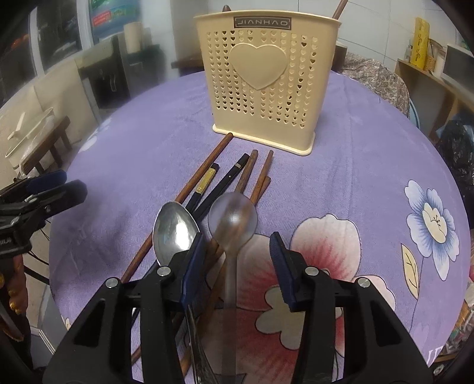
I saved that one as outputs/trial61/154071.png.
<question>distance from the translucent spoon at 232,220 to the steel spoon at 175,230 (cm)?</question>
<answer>Close to 4.0 centimeters.</answer>
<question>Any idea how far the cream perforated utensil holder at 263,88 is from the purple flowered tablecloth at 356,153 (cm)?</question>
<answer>About 14.7 centimeters, straight-line.</answer>
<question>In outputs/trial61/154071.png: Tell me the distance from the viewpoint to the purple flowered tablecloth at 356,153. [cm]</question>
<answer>It's roughly 20.2 centimeters from the lens.</answer>
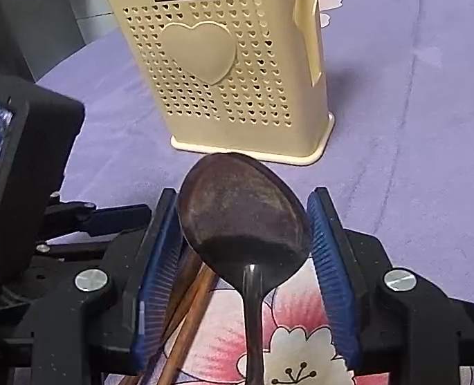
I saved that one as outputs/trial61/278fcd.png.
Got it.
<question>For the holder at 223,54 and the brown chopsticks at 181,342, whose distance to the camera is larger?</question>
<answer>The holder is further.</answer>
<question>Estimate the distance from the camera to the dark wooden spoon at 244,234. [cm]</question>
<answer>Looks like 10.8 centimeters.</answer>
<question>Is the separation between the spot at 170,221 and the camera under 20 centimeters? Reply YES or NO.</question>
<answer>YES</answer>
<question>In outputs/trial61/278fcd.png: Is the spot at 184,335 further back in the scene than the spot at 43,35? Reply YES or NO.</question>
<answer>NO</answer>
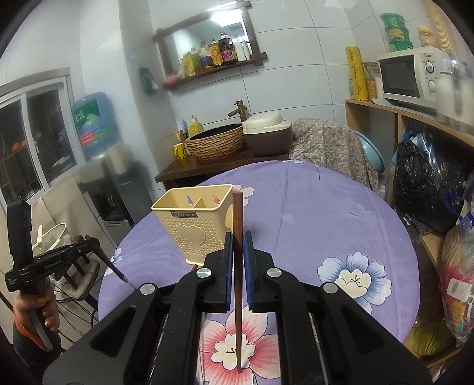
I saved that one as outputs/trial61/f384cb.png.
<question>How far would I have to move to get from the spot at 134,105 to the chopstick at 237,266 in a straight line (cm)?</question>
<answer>approx 114.9 centimeters</answer>
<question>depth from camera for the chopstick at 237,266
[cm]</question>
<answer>The camera is 11.6 centimeters from the chopstick at 237,266.</answer>
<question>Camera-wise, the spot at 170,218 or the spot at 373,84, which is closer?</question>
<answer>It's the spot at 170,218.</answer>
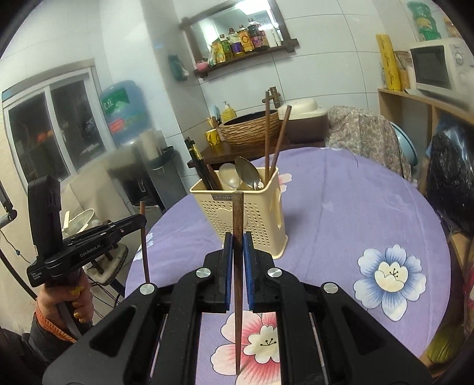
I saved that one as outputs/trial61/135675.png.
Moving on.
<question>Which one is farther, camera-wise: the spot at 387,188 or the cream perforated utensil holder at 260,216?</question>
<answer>The spot at 387,188 is the more distant one.</answer>
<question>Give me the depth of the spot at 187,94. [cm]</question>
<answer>Around 110.0 centimeters.</answer>
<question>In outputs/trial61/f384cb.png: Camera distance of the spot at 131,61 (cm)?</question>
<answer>Somewhere near 79.5 centimeters.</answer>
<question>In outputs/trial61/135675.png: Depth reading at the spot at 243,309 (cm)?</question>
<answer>Roughly 24.6 centimeters.</answer>
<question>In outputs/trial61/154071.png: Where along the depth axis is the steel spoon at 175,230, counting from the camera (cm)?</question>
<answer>It's about 11.4 centimeters away.</answer>
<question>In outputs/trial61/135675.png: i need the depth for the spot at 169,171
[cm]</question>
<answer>Maybe 115.8 centimeters.</answer>
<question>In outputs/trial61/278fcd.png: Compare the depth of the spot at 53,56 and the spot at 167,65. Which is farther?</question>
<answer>The spot at 53,56 sits farther back.</answer>
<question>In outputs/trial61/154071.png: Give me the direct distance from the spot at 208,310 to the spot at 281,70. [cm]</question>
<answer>About 20.3 centimeters apart.</answer>
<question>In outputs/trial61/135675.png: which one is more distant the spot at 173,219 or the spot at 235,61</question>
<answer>My answer is the spot at 235,61.</answer>
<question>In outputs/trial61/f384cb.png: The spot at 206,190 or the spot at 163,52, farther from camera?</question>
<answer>I think the spot at 163,52.</answer>
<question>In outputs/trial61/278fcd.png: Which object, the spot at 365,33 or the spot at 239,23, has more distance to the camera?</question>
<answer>The spot at 365,33 sits farther back.</answer>
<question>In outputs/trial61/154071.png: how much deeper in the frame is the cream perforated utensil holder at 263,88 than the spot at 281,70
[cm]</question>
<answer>Around 2.4 centimeters, I think.</answer>
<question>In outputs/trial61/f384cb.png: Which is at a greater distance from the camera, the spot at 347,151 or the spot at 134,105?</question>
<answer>That would be the spot at 134,105.</answer>
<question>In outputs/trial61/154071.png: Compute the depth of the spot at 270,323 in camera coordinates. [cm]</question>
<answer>Depth: 9.9 centimeters.</answer>
